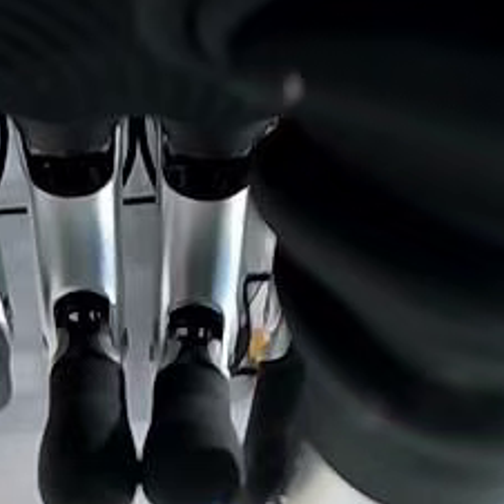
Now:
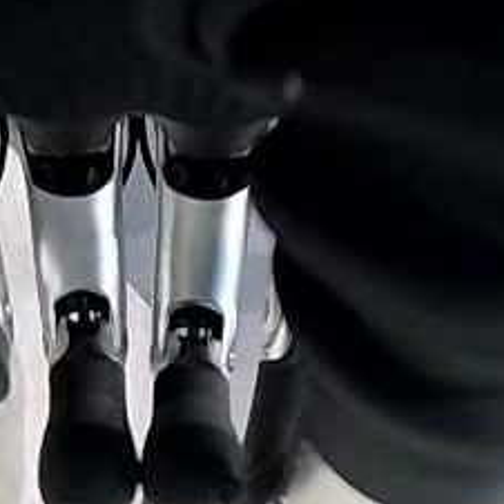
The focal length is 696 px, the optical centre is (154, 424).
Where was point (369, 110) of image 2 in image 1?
on the gripper
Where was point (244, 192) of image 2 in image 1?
on the gripper
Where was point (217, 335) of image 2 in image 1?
on the gripper
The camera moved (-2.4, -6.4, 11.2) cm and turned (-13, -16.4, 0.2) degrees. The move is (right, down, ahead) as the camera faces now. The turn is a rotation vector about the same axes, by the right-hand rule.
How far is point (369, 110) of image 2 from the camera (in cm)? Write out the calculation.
Match in image 1: it moves with the camera, so can't triangulate
Depth ~ 5.3 cm
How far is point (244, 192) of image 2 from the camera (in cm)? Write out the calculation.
Match in image 1: it moves with the camera, so can't triangulate
Depth ~ 12.4 cm
